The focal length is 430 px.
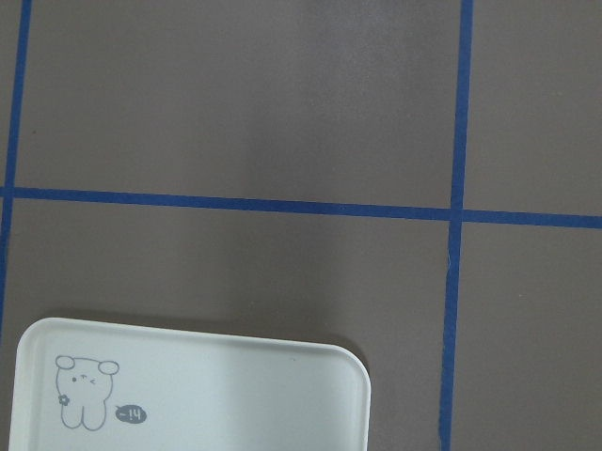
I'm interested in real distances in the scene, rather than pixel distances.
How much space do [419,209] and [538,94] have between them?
0.446ft

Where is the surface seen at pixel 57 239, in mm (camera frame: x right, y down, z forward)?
(-223, 14, 397)

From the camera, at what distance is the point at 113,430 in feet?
1.254

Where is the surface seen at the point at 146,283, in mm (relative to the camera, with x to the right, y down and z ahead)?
(-138, 53, 387)

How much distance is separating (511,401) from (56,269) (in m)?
0.410

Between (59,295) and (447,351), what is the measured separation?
0.345m

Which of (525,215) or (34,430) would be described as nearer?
(525,215)

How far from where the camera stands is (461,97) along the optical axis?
36.4 centimetres

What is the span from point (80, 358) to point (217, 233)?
16.7 cm

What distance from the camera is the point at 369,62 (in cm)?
37.3

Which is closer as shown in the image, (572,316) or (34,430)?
(572,316)

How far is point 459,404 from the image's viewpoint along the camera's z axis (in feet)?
1.168

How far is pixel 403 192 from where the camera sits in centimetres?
36.6

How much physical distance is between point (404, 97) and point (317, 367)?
24.1 centimetres

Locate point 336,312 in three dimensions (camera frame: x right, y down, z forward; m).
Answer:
(0.030, 0.075, 0.369)

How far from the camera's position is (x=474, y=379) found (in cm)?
35.6

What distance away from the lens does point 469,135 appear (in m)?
0.362

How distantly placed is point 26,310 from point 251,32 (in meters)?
0.325

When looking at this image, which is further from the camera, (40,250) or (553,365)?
(40,250)

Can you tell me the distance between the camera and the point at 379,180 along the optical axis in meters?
0.369

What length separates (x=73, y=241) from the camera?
1.296ft
